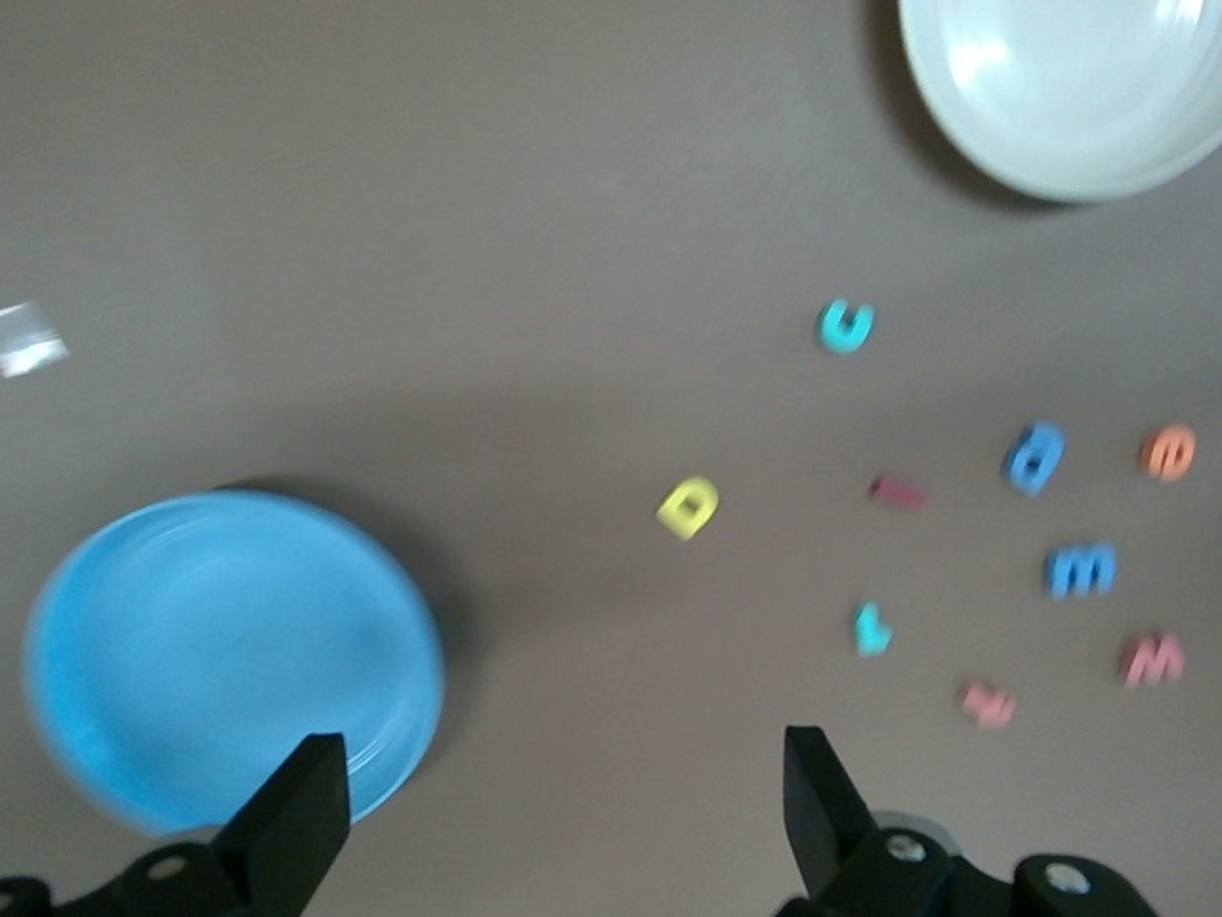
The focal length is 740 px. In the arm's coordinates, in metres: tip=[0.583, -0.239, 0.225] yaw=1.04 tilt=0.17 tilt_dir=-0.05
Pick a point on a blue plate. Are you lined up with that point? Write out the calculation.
Blue plate: at (226, 625)
Going straight down, the gripper lands at: (561, 480)
Gap right in the image ≈ -0.179 m
Gap up in the image ≈ -0.070 m
Image right, in the arm's axes = (cos(yaw), sin(yaw)) = (cos(1.04), sin(1.04)) = (0.506, 0.862)
Image up, in the arm's axes = (-sin(yaw), cos(yaw)) = (-0.862, 0.506)
Move = gap right * image right + gap up * image up = -0.179 * (0.506, 0.862) + (-0.070) * (-0.862, 0.506) = (-0.030, -0.190) m
Target = tip + move = (0.583, -0.239) + (-0.030, -0.190) = (0.553, -0.429) m
Distance to move = sqrt((-0.030)^2 + (-0.190)^2) = 0.192 m
Lined up (within 0.02 m)? 0.192 >= 0.02, so no
